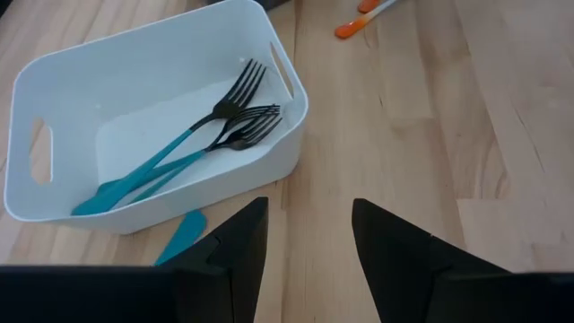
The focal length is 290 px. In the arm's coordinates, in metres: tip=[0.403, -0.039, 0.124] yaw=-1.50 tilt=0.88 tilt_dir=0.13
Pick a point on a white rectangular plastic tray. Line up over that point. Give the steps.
White rectangular plastic tray: pixel (134, 81)
Spot straight below the gripper: (314, 274)
Gap right in the image ~ -0.158 m
Gap up in the image ~ 0.161 m
Image right, in the arm's axes = (cos(yaw), sin(yaw)) = (cos(-1.50), sin(-1.50)) = (0.071, -0.997)
Image up, in the arm's axes = (-sin(yaw), cos(yaw)) = (0.997, 0.071)
Move = gap right * image right + gap up * image up = -0.158 * (0.071, -0.997) + 0.161 * (0.997, 0.071) = (0.149, 0.169) m
Goal = tip + move = (0.403, -0.039) + (0.149, 0.169) = (0.552, 0.130) m
Length of the move = sqrt(0.149**2 + 0.169**2) = 0.225 m
Lined up already (within 0.02 m)? 0.225 >= 0.02, so no
